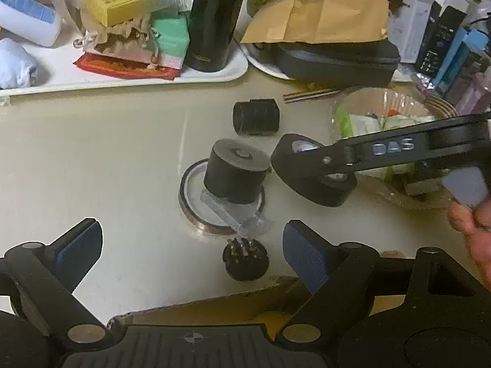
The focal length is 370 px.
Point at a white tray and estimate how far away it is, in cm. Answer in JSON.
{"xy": [98, 81], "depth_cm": 43.7}
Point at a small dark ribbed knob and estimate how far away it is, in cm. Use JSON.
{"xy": [244, 257], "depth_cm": 30.0}
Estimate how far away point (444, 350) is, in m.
0.04
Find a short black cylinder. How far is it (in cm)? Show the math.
Position in the image: (256, 118)
Endpoints: (232, 117), (279, 117)
Span in pixels = 279 − 232 = 47 px
True span ≈ 5.5 cm
Distance = focal length × true span ÷ span in pixels = 370 × 5.5 ÷ 47 = 43.3 cm
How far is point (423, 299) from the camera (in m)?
0.06
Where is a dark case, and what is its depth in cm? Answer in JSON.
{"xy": [337, 62], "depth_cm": 46.9}
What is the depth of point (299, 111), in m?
0.49
